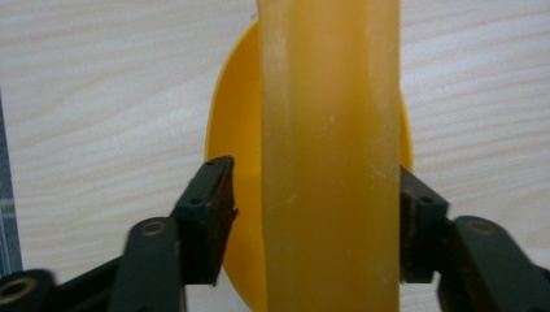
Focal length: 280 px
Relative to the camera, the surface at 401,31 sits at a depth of 16.3 cm.
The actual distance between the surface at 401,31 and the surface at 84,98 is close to 19.2 cm.
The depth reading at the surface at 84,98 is 16.8 cm.
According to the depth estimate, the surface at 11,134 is 16.9 cm from the camera.
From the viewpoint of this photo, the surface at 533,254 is 15.6 cm away.
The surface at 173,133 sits 16.6 cm from the camera.
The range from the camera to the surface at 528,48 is 16.0 cm.
